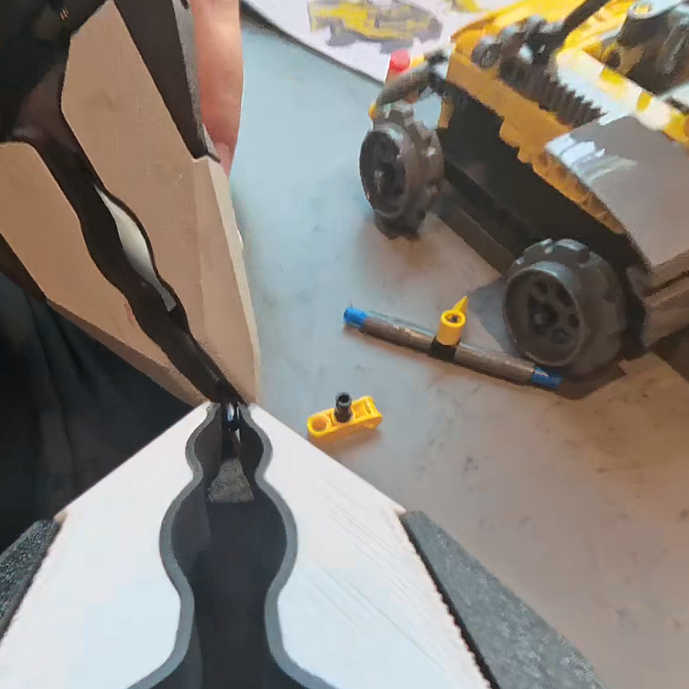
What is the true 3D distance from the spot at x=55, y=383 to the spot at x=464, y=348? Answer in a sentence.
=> distance from the spot at x=55, y=383 to the spot at x=464, y=348 is roughly 23.4 cm
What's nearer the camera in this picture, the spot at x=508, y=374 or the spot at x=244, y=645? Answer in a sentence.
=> Of the spot at x=508, y=374 and the spot at x=244, y=645, the camera is closer to the spot at x=244, y=645.
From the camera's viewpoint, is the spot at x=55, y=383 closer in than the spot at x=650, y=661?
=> No.
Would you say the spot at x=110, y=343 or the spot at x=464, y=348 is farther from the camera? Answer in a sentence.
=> Checking the spot at x=110, y=343 against the spot at x=464, y=348, the farther from the camera turns out to be the spot at x=464, y=348.
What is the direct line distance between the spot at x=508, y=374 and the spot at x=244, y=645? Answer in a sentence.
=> The vector from the spot at x=508, y=374 to the spot at x=244, y=645 has a length of 11.8 cm.
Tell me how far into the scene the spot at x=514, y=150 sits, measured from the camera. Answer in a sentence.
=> In this image, the depth of the spot at x=514, y=150 is roughly 21.8 cm.
